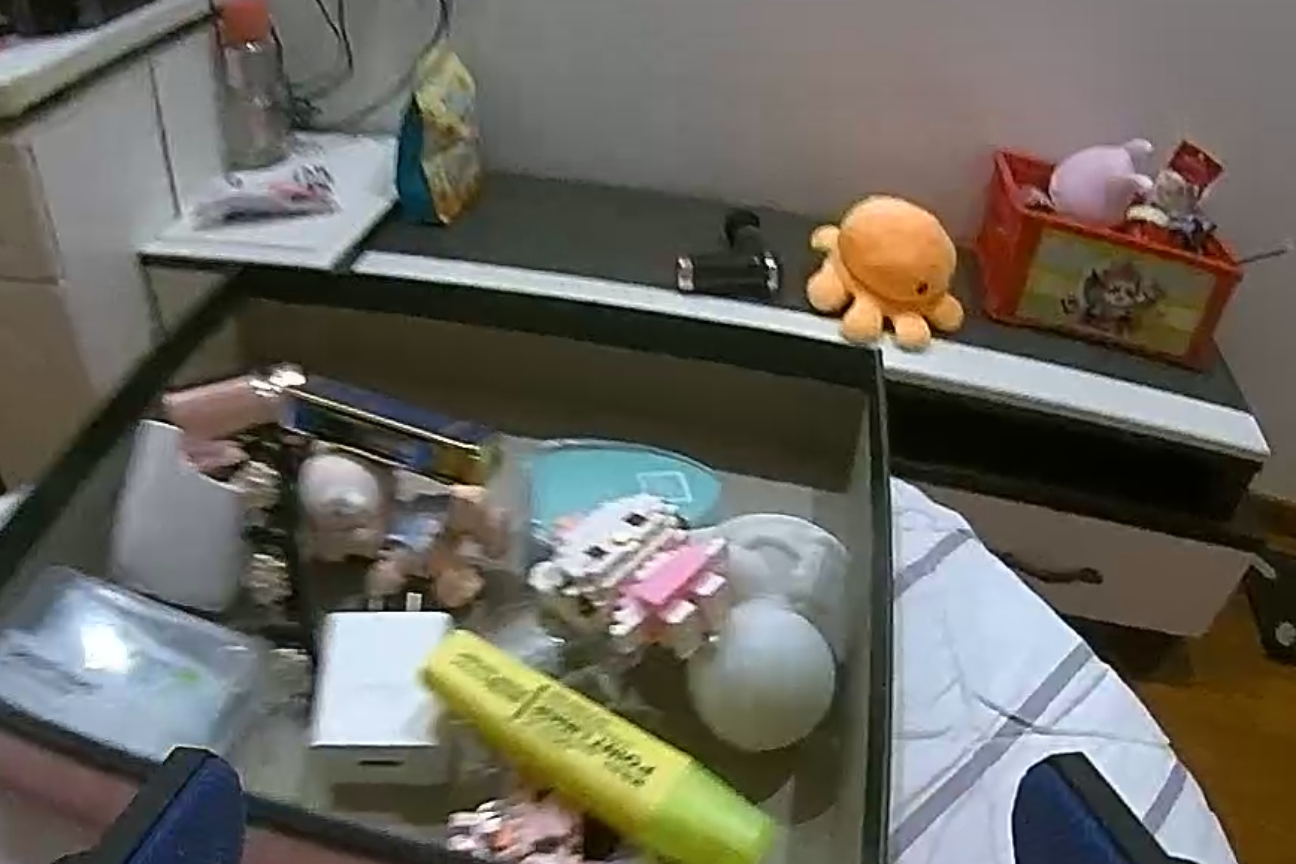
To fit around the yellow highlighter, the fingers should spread 2.4 cm.
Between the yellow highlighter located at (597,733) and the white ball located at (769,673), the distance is 5.0 cm.
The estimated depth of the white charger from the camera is 25.4 cm.
